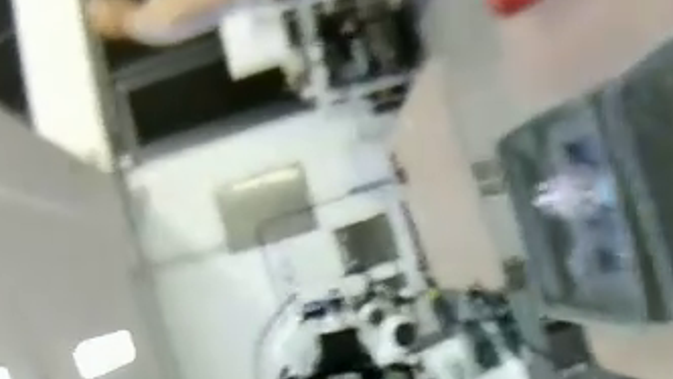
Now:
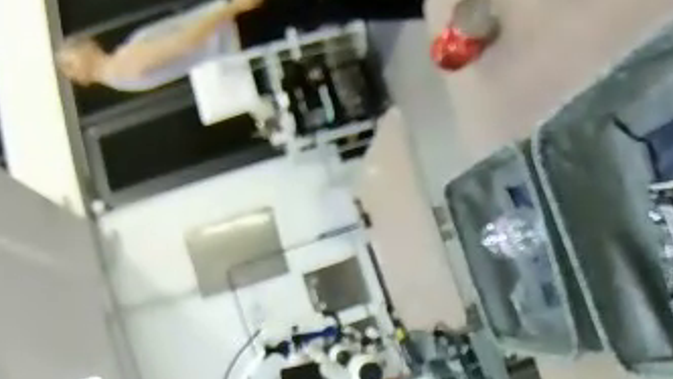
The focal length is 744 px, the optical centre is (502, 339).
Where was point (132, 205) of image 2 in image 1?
[161, 160]
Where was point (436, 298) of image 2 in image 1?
[473, 257]
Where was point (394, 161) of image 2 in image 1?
[432, 114]
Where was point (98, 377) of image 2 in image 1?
[124, 332]
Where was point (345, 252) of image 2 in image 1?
[375, 208]
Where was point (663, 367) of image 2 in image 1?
out of view
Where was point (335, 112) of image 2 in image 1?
[368, 66]
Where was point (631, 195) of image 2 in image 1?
out of view
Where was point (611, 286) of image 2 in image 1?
out of view
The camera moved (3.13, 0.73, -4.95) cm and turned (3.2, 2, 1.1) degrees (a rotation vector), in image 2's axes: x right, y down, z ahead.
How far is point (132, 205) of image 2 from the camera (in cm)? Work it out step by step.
In image 1: (161, 160)
Lens distortion: too large to triangulate
Estimated depth ≈ 554.1 cm
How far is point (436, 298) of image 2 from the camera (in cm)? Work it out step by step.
In image 1: (473, 257)
Lens distortion: small
Without the rotation = (473, 257) rotated by (-3.2, -2, -1.1) degrees = (446, 300)
Disparity in x = 446 - 436 = 10 px
Pixels from centre = 446 - 502 = -56 px
Depth = (focal length * move right - pixels from centre * move ahead) / disparity = (744 * 3.13 - (-56) * (-4.95)) / 10 = (2328.72 - 277.2) / 10 = 2051.52 / 10 = 205.2 cm
